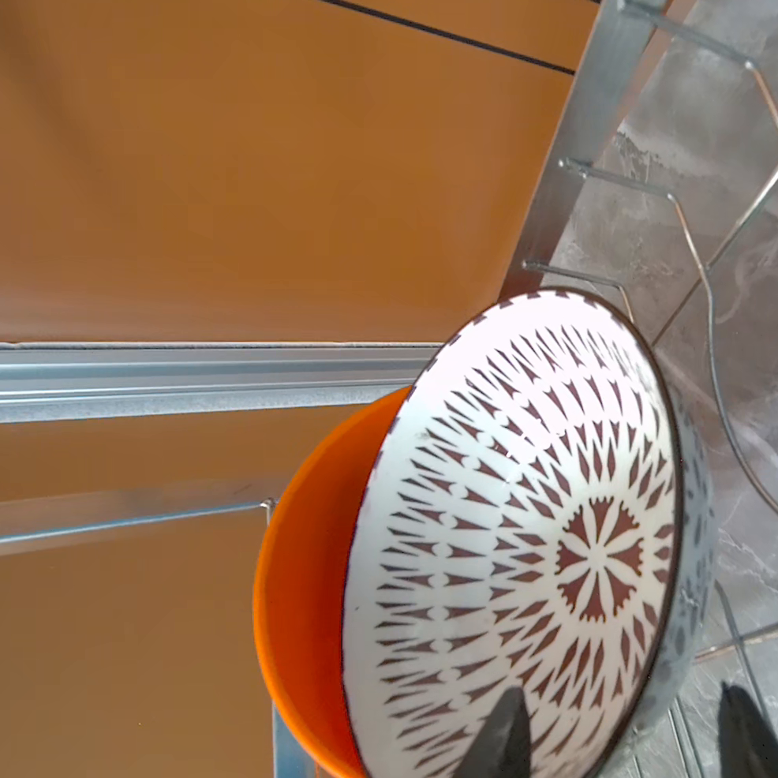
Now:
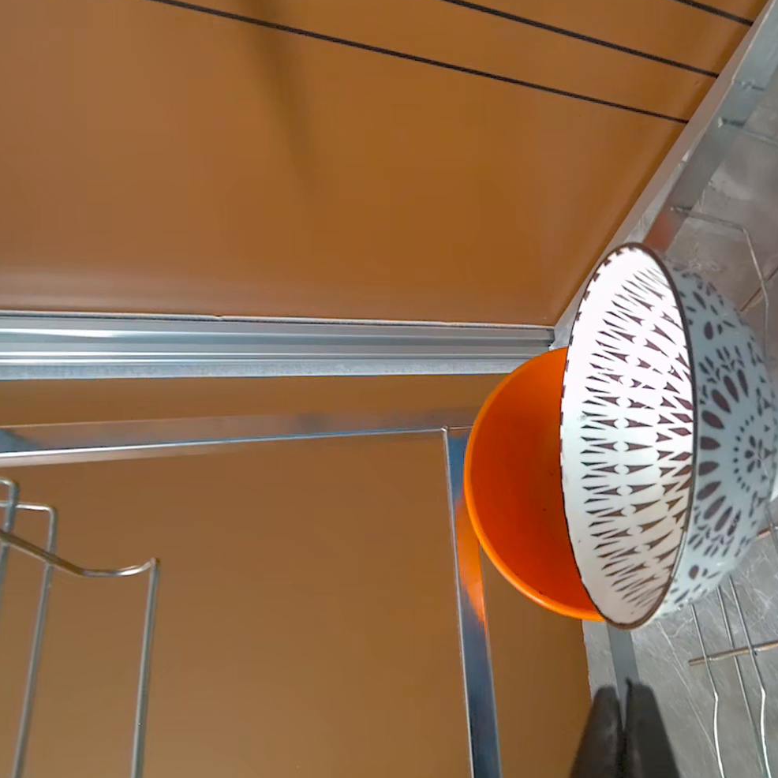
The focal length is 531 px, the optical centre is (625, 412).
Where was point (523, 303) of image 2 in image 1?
[436, 315]
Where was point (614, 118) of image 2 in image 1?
[527, 78]
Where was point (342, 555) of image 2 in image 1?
[201, 644]
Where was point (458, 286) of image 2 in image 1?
[347, 298]
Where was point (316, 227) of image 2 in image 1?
[127, 223]
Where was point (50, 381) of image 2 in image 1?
out of view
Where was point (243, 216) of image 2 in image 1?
[7, 206]
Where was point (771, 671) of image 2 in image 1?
out of view
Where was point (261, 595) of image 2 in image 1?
[82, 710]
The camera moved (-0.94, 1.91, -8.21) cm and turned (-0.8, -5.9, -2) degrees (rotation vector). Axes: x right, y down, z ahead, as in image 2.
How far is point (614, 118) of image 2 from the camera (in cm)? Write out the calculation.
Match in image 1: (527, 78)
Lens distortion: small, but non-square pixels can throw off triangulation
Depth by eye ≈ 35.6 cm
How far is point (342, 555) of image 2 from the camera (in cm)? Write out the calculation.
Match in image 1: (201, 644)
Lens distortion: small, but non-square pixels can throw off triangulation
Depth by eye ≈ 52.7 cm
